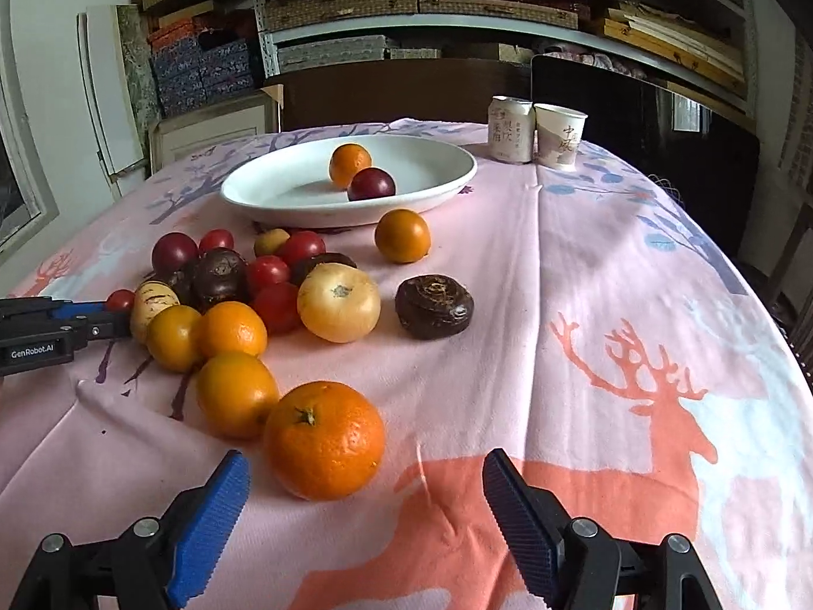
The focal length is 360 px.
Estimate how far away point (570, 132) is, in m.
0.34
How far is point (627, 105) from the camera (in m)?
0.69
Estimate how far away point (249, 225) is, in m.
0.31
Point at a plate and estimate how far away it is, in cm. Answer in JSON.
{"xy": [424, 170], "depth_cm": 36.0}
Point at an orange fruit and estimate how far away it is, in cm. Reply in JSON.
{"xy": [402, 235], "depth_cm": 22.6}
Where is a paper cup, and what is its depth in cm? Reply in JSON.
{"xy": [559, 133], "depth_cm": 34.4}
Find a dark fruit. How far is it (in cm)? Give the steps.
Position in the image: (433, 305)
Opposite edges: (395, 307), (474, 307)
Size in pixels = 474 - 395 = 79 px
True size ~ 4.2 cm
Distance = focal length * true size / size in pixels = 360 * 4.2 / 79 = 19.1 cm
